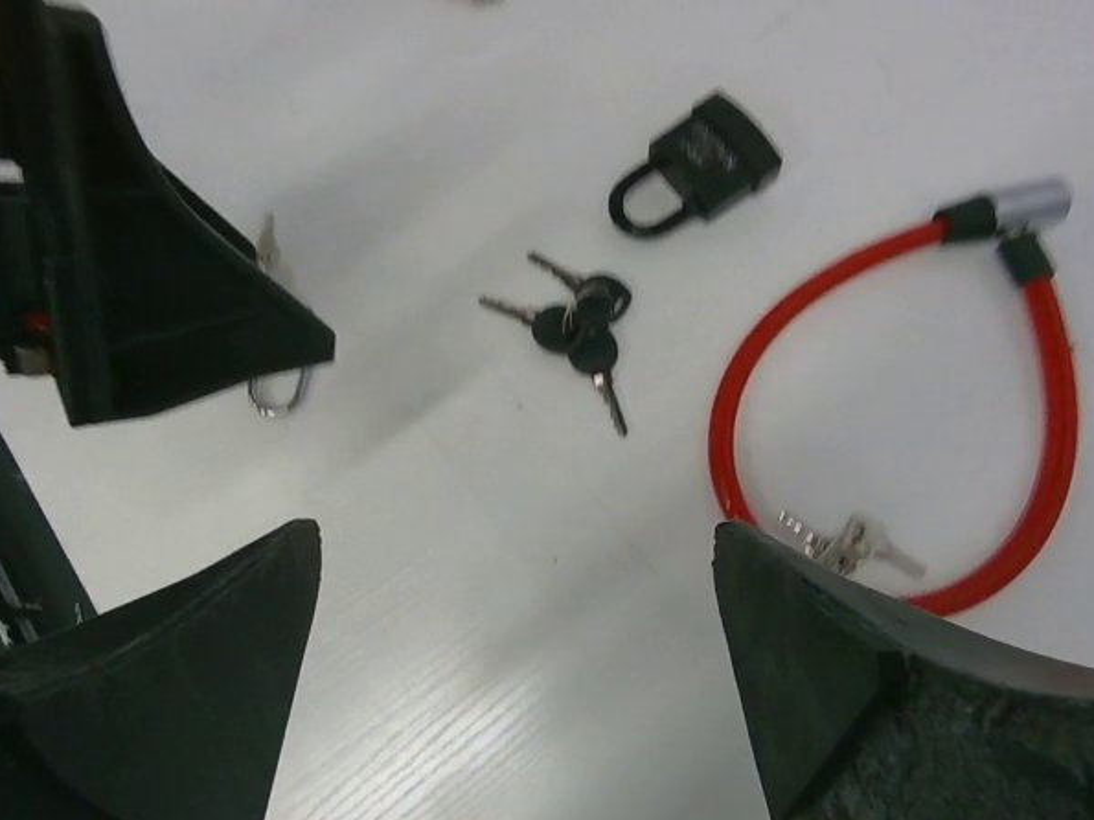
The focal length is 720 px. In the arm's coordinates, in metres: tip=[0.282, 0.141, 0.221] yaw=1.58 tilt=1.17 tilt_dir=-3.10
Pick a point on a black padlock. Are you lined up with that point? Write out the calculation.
Black padlock: pixel (716, 157)
Where the gripper would land, going straight down: (549, 612)
Offset right in the image ~ 0.090 m
Offset up in the image ~ 0.229 m
Image right, in the arm's axes = (cos(yaw), sin(yaw)) = (cos(1.58), sin(1.58)) = (-0.009, 1.000)
Image up, in the arm's axes = (-sin(yaw), cos(yaw)) = (-1.000, -0.009)
Move = offset right * image right + offset up * image up = 0.090 * (-0.009, 1.000) + 0.229 * (-1.000, -0.009) = (-0.230, 0.088) m
New position = tip + move = (0.282, 0.141) + (-0.230, 0.088) = (0.052, 0.229) m
Distance to move = sqrt((-0.230)**2 + 0.088**2) = 0.246 m
Lined up (within 0.02 m)? 0.246 >= 0.02, so no
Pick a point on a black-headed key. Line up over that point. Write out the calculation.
Black-headed key: pixel (596, 353)
Where the gripper would land, going straight down: (549, 612)
Offset right in the image ~ 0.026 m
Offset up in the image ~ 0.129 m
Image right, in the arm's axes = (cos(yaw), sin(yaw)) = (cos(1.58), sin(1.58)) = (-0.009, 1.000)
Image up, in the arm's axes = (-sin(yaw), cos(yaw)) = (-1.000, -0.009)
Move = offset right * image right + offset up * image up = 0.026 * (-0.009, 1.000) + 0.129 * (-1.000, -0.009) = (-0.129, 0.025) m
New position = tip + move = (0.282, 0.141) + (-0.129, 0.025) = (0.153, 0.166) m
Distance to move = sqrt((-0.129)**2 + 0.025**2) = 0.131 m
Already lined up (within 0.02 m)? 0.131 >= 0.02, so no
